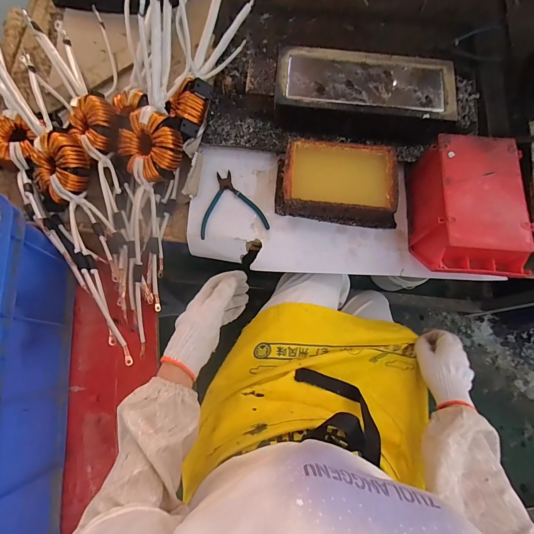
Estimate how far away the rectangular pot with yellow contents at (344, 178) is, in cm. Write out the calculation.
Edge pixels: (276, 184), (398, 184)
Actual size across the view ≈ 23.2 cm
Size in pixels = 398 - 276 = 122 px
Focal length ≈ 320 px
Depth = focal length * actual size / size in pixels = 320 * 23.2 / 122 = 60.9 cm
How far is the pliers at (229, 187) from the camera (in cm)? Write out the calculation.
Edge pixels: (200, 225), (269, 225)
Actual size across the view ≈ 13.4 cm
Size in pixels = 269 - 200 = 69 px
Depth = focal length * actual size / size in pixels = 320 * 13.4 / 69 = 62.1 cm
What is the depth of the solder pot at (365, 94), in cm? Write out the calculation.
Edge pixels: (275, 86), (456, 104)
Actual size across the view ≈ 37.0 cm
Size in pixels = sqrt((456 - 275)^2 + (104 - 86)^2) = 182 px
Depth = focal length * actual size / size in pixels = 320 * 37.0 / 182 = 65.1 cm
